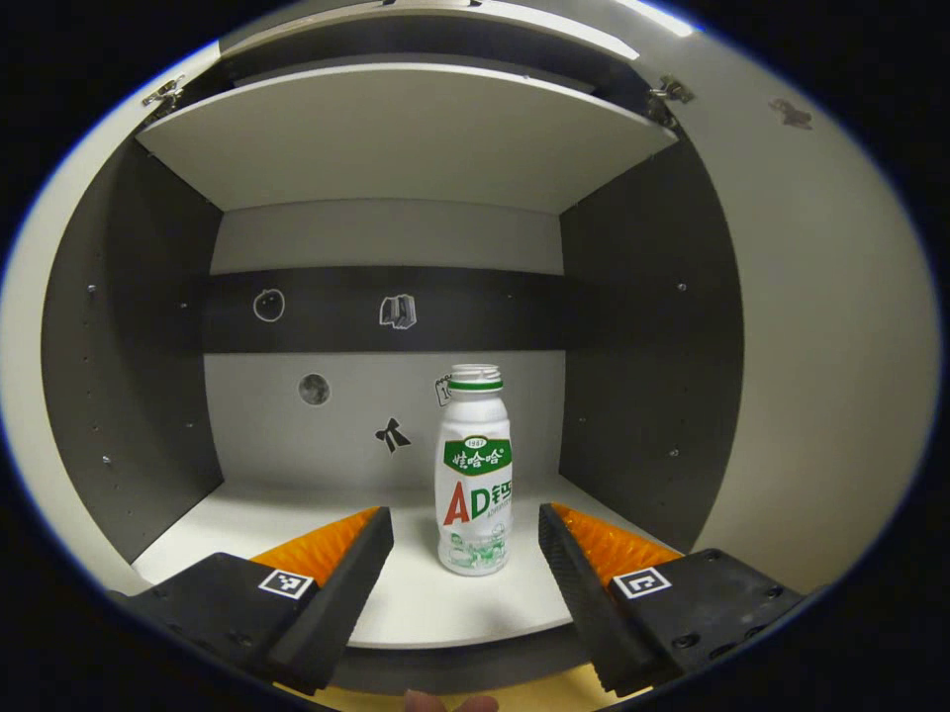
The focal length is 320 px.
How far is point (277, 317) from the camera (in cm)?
34.9
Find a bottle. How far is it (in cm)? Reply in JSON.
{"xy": [474, 475], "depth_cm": 21.0}
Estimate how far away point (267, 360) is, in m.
0.348
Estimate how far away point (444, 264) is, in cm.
39.9
